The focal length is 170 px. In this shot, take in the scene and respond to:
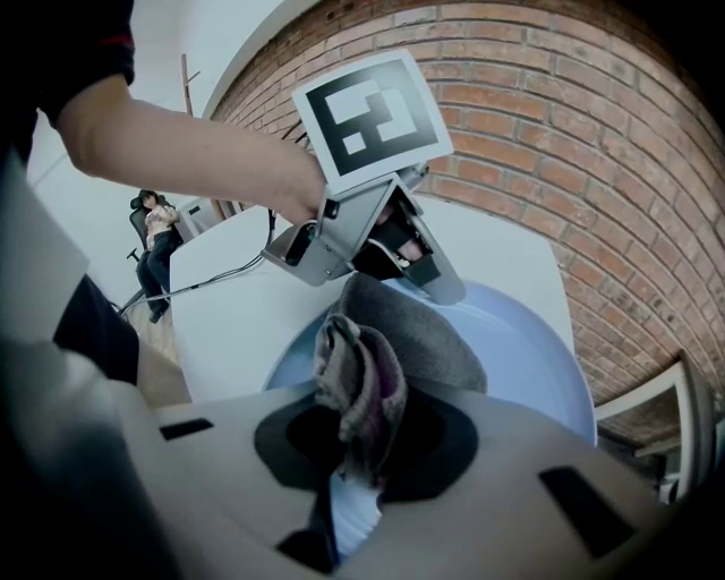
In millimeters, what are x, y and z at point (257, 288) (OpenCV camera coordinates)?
(-152, -2, 219)

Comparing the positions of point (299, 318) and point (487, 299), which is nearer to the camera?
point (487, 299)

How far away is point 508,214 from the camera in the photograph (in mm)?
329

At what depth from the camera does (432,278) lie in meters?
0.125

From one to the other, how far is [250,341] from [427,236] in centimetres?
19.9

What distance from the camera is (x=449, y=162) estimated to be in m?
0.345

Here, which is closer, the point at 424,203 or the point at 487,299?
the point at 487,299

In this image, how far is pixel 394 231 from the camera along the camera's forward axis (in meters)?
0.109

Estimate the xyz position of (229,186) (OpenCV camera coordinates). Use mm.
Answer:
(-98, -75, 93)

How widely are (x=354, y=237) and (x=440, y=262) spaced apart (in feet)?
0.211

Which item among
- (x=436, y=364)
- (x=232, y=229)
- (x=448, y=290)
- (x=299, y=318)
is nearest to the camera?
(x=436, y=364)

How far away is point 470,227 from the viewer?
1.049ft

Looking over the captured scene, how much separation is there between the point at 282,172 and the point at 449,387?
0.542ft

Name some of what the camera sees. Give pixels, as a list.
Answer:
- grey cloth (357, 384)
- plate (531, 350)

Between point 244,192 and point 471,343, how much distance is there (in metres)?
0.232

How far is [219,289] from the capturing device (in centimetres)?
22.5

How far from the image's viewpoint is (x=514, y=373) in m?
0.119

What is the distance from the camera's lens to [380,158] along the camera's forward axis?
0.067 meters
